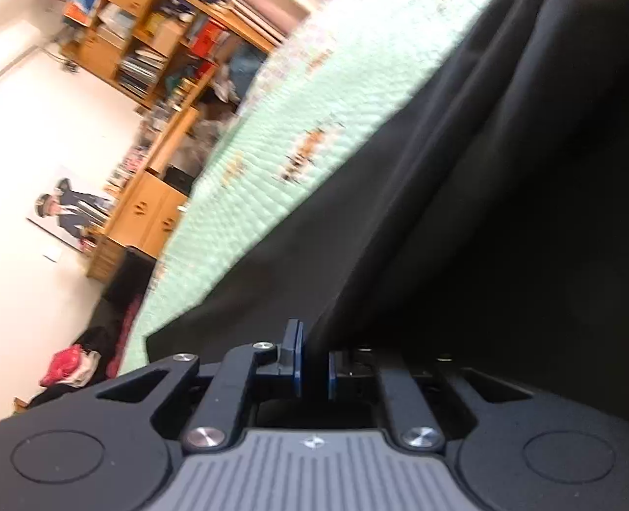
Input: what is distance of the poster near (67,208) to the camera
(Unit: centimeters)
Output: The poster near (67,208) sits about 175 cm away.
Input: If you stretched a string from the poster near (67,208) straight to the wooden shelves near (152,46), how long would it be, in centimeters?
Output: I get 121 cm.
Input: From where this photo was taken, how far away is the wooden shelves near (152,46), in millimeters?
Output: Depth: 2002 mm.
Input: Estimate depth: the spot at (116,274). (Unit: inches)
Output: Roughly 55 in.
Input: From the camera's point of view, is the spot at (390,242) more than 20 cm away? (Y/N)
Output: N
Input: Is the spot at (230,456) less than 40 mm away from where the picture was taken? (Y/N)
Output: N
